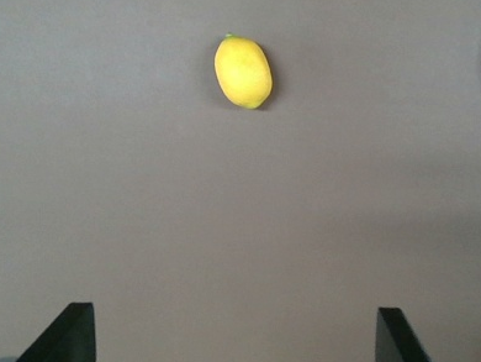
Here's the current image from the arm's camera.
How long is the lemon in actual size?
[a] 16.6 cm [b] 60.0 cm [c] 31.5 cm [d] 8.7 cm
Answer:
d
